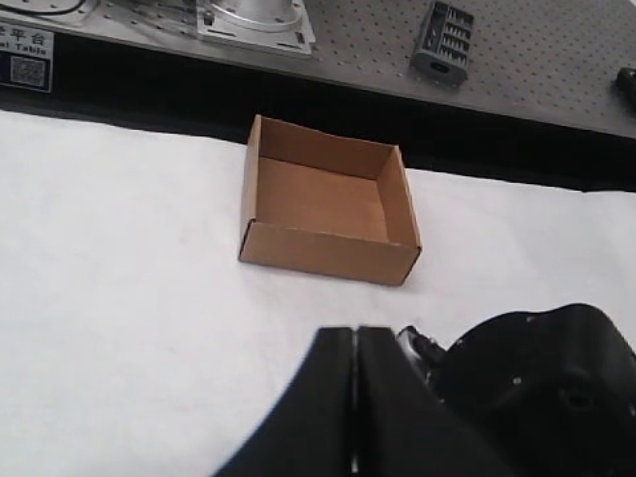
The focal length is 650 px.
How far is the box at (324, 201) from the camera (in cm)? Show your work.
Actual size ≈ 15.9 cm
Endpoints: (242, 187), (415, 217)
Apparent size = √((415 - 242)² + (217 - 187)²) = 176 px
Distance from the camera = focal length · actual size / apparent size = 650 · 15.9 / 176 = 58.7 cm
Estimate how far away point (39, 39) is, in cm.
63.2
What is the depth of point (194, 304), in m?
0.51
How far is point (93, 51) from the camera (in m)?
0.65
